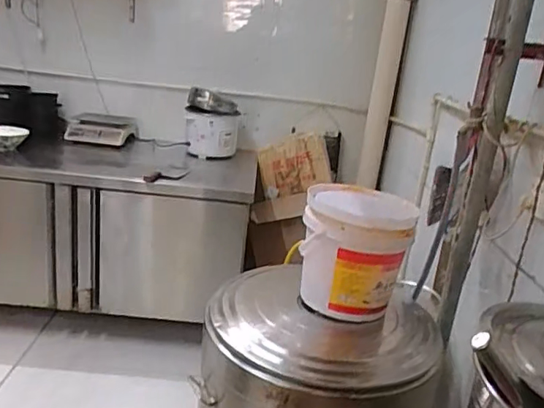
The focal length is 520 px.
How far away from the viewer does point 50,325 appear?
2.244 metres

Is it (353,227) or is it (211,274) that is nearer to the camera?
(353,227)

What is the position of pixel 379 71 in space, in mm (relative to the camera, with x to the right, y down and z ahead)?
(512, -630, 2471)

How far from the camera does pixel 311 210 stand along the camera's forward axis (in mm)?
1110

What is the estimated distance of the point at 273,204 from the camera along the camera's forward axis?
2464 mm

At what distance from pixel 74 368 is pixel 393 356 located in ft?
4.901

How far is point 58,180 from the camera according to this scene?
195.6cm

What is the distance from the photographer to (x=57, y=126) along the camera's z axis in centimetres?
229.8

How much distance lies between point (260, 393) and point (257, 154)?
1518 mm

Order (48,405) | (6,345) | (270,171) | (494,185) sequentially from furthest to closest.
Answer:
(270,171) > (6,345) > (48,405) > (494,185)

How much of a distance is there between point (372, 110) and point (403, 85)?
0.187 m

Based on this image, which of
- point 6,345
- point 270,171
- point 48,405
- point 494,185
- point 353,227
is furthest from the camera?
point 270,171

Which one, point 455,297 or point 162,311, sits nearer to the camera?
point 455,297

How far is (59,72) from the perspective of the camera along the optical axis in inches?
88.04

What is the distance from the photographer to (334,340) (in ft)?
3.556

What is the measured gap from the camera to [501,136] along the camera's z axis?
126.4 centimetres

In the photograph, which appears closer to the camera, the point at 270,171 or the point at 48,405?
the point at 48,405

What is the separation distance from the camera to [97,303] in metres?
2.141

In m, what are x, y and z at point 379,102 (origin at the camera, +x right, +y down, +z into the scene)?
(0.521, -0.489, 2.514)

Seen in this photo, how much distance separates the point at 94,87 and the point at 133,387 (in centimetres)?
126.1

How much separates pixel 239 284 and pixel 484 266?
0.664 m

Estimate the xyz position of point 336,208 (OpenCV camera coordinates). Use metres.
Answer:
(0.134, 0.008, 1.080)

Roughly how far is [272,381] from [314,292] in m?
0.224
